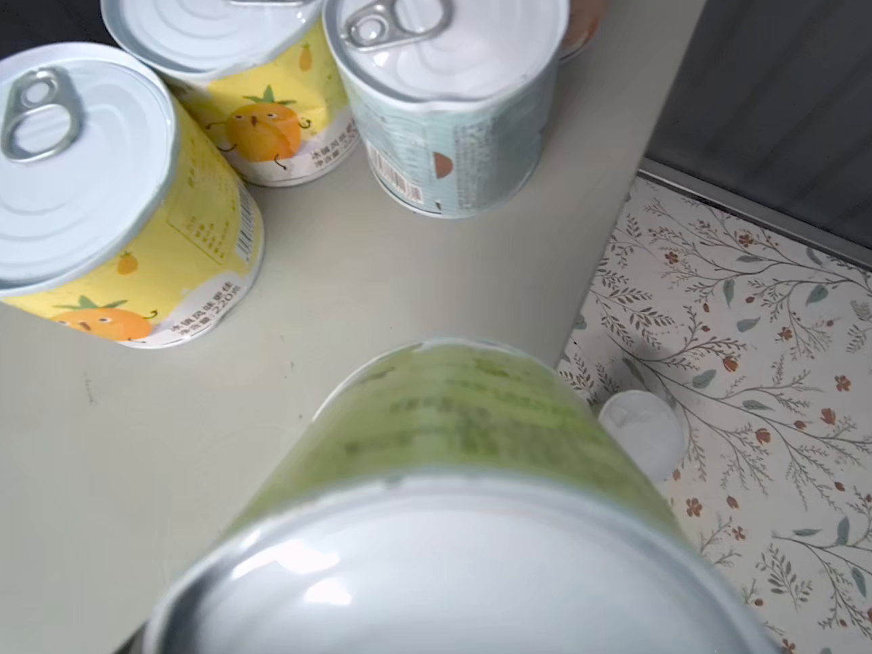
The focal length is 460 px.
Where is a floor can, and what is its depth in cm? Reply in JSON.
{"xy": [77, 205], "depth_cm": 12.4}
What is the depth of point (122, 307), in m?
0.137
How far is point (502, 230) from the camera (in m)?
0.183
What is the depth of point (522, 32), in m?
0.137
